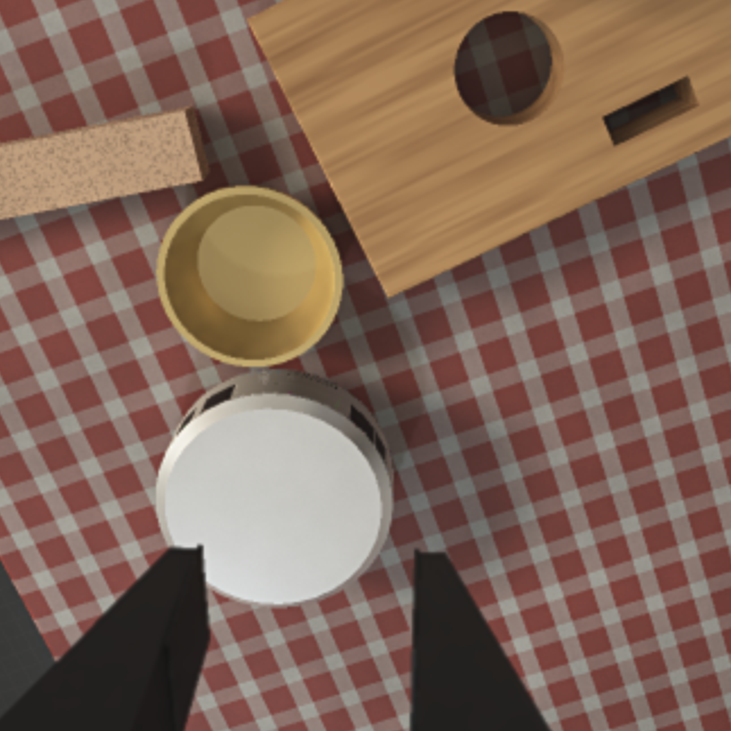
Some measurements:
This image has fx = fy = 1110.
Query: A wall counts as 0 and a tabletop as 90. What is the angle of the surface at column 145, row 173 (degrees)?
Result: Approximately 90°.
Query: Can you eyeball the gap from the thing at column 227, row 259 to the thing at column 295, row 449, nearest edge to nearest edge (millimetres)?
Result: Approximately 8 millimeters.
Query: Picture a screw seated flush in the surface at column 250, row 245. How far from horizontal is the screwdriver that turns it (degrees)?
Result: Approximately 90°.
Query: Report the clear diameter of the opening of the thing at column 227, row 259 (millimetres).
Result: Approximately 58 millimeters.
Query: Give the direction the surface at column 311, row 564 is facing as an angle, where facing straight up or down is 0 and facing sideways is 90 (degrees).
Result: Approximately 0°.
